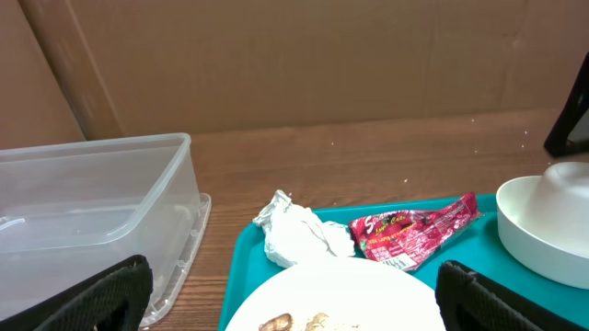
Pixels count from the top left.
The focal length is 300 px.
Query: If this photo were printed mirror-reversed across a two-page spread, which page would the red wrapper be on, left or right?
Result: left
Query: Which side should I shove the red wrapper from, right or left, so it slides out of the frame across the more distant side edge?
Result: right
